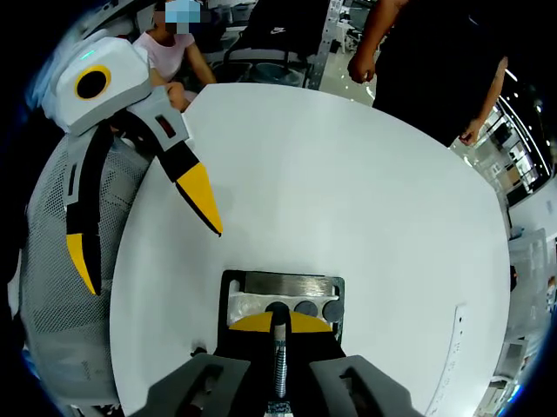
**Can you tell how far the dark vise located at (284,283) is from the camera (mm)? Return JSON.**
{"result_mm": 155}

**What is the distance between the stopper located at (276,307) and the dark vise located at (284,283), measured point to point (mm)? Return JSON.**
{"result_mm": 35}

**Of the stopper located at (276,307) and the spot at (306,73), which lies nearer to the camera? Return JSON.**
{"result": "stopper located at (276,307)"}

